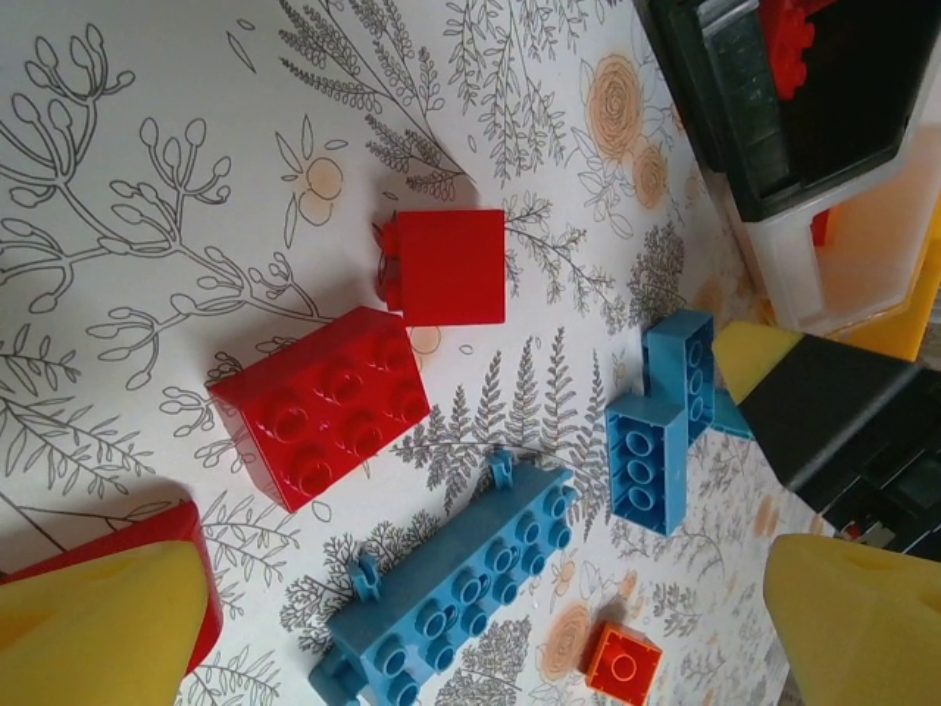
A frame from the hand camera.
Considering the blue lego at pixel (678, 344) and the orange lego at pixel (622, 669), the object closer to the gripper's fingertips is the blue lego.
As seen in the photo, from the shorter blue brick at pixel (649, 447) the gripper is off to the left.
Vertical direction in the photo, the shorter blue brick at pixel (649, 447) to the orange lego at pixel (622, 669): down.
